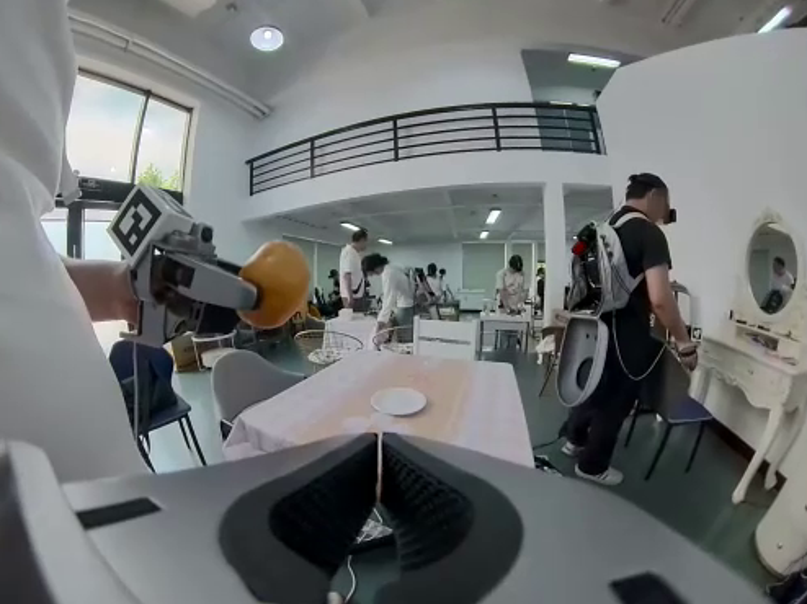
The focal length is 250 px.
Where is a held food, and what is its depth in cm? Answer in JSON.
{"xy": [276, 281], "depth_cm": 20.8}
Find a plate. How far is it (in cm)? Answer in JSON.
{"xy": [397, 400], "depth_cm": 67.7}
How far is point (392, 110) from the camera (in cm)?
333.1
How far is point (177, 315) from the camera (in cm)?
20.7
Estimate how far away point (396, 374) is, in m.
0.89
